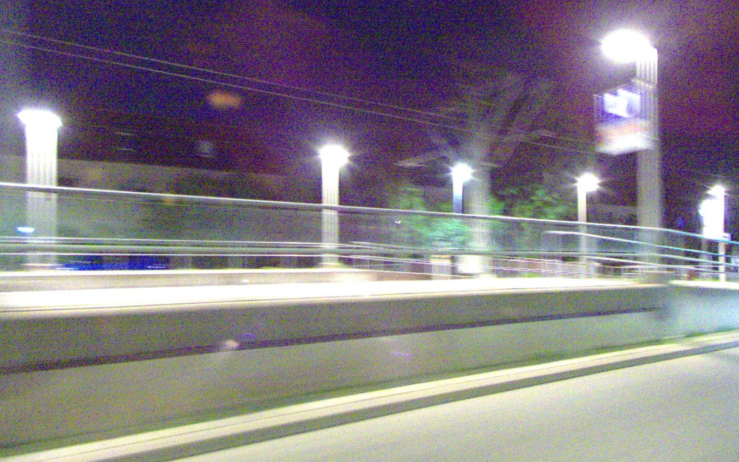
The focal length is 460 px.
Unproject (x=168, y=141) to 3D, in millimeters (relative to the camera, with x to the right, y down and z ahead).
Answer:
(-12146, -5169, 27682)

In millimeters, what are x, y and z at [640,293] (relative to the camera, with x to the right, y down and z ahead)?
(4247, 944, 7231)

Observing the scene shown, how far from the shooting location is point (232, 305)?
393cm

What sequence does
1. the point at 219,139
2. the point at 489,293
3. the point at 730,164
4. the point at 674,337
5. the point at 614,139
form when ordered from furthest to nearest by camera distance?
the point at 730,164 → the point at 219,139 → the point at 614,139 → the point at 674,337 → the point at 489,293

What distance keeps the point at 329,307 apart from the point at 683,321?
691 centimetres

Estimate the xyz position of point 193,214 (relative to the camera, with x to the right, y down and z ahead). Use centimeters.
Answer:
(-792, -69, 2045)

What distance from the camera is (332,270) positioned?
14237 mm

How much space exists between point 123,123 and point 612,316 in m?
27.0

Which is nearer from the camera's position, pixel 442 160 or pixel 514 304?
pixel 514 304

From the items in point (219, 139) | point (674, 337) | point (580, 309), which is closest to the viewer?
point (580, 309)

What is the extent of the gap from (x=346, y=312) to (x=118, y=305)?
1.99 metres

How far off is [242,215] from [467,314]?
52.5 ft

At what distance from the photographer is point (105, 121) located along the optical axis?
27.2m

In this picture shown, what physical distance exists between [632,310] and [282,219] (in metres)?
15.9

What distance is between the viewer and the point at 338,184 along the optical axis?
4064cm

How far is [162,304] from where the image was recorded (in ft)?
12.1

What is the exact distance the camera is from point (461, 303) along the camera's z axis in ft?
17.2

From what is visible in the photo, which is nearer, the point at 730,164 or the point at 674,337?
the point at 674,337

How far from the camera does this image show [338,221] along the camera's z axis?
31.4m

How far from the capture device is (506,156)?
106 ft

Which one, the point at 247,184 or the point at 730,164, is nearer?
the point at 247,184

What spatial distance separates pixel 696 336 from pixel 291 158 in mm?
18801

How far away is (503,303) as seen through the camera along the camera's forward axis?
5.66 m
